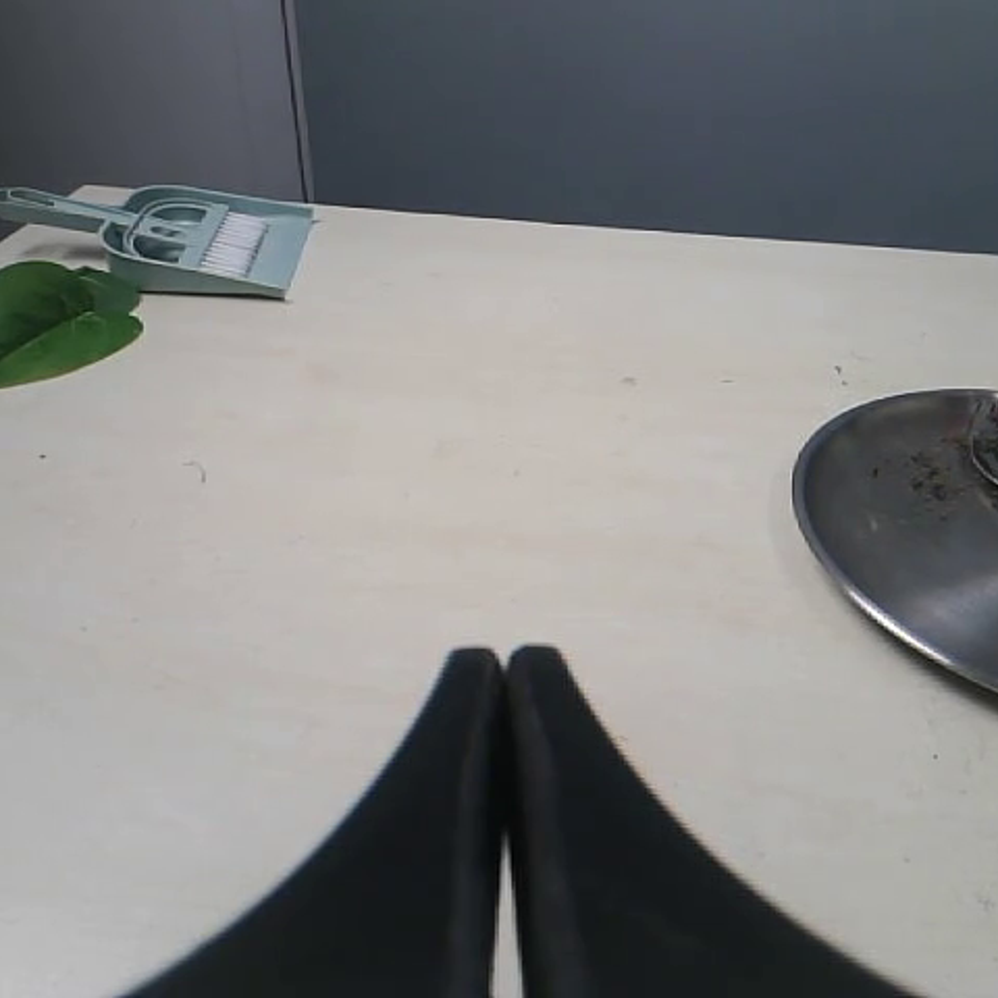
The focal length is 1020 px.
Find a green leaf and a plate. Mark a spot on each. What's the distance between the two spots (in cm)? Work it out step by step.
Green leaf: pixel (113, 292), depth ≈ 58.7 cm
Plate: pixel (936, 552), depth ≈ 40.4 cm
Offset in the image plane ≈ 41.1 cm
Depth offset = 58.7 - 40.4 = 18.3 cm
Total distance = √(offset in the image plane² + depth offset²) = √(41.1² + 18.3²) = 45.0 cm
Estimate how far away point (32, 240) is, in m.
0.660
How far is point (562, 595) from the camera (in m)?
0.388
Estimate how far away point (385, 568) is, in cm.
39.9
